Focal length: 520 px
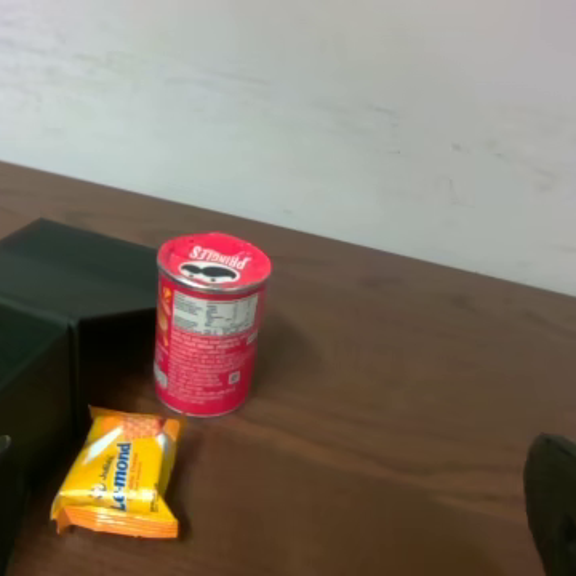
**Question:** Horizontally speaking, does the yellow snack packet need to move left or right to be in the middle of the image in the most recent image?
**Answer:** right

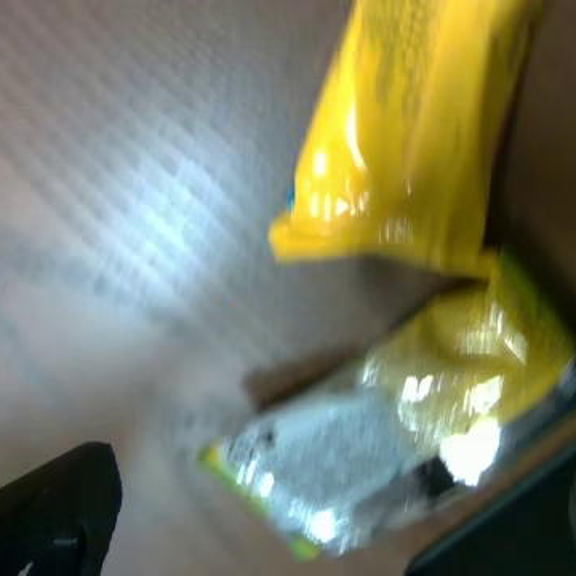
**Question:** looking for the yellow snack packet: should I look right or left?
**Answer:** right

